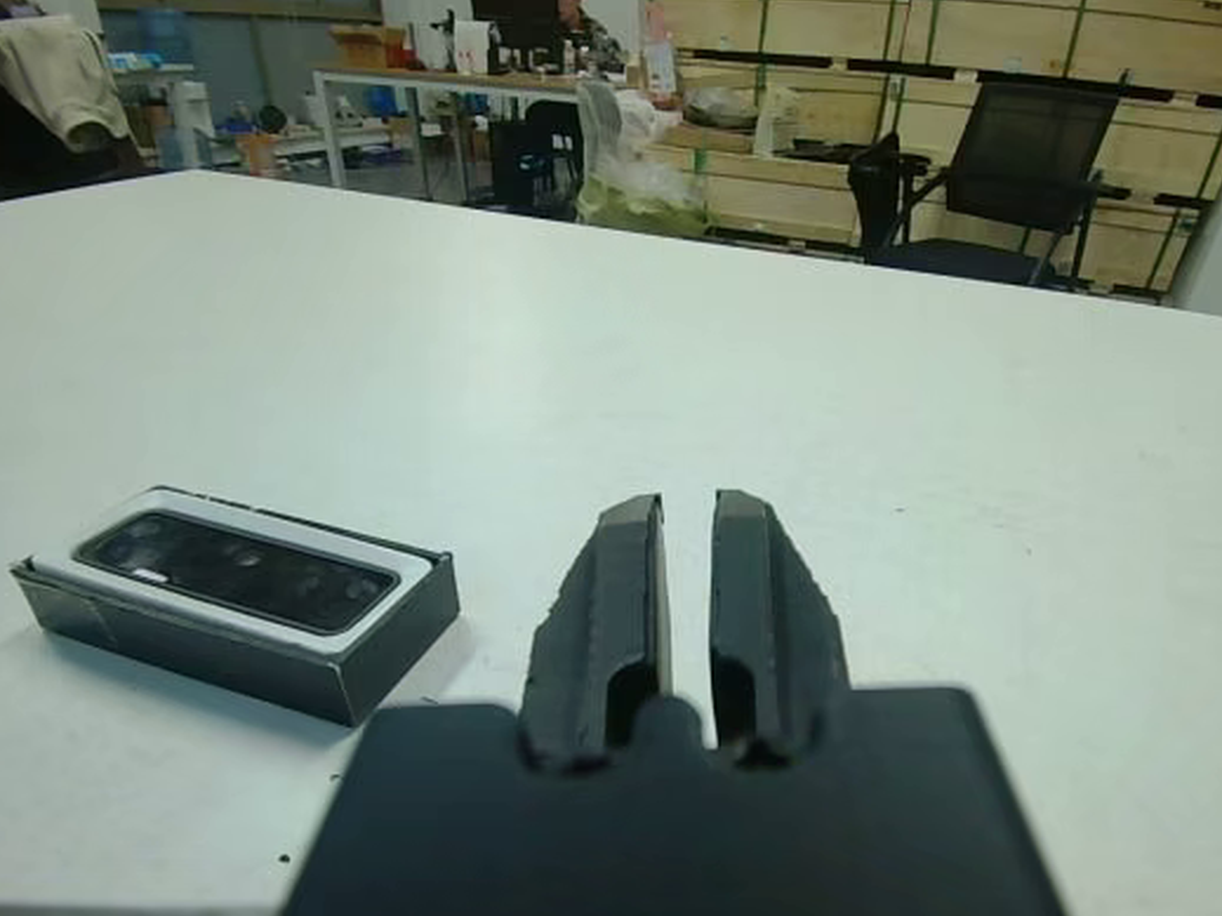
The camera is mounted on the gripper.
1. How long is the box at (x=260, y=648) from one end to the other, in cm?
10.6 centimetres.
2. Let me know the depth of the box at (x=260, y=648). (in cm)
16.9 centimetres.
